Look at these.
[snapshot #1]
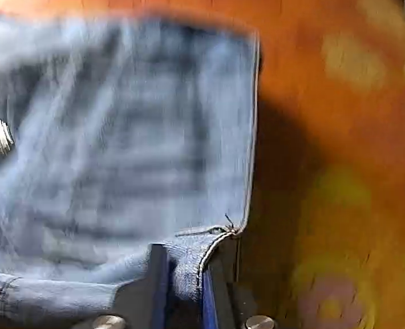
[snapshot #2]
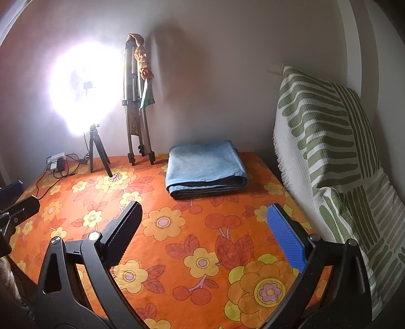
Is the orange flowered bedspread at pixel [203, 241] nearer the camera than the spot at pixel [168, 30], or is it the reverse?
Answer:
The orange flowered bedspread at pixel [203, 241].
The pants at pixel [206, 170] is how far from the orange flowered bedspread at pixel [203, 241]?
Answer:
0.221 m.
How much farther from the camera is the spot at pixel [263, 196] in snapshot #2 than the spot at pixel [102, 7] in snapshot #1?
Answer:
0.158 m.
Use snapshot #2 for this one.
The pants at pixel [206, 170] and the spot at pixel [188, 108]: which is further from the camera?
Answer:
The spot at pixel [188, 108].
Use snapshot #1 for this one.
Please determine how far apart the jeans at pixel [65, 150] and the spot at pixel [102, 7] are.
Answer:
0.174 m.
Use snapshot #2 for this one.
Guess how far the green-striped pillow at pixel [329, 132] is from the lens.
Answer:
0.383 m.
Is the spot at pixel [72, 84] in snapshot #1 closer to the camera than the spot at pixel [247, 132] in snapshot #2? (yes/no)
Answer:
Yes.
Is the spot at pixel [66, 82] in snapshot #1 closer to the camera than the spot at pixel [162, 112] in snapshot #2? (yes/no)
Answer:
Yes.
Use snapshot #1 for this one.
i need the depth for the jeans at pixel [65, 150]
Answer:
0.175 m.
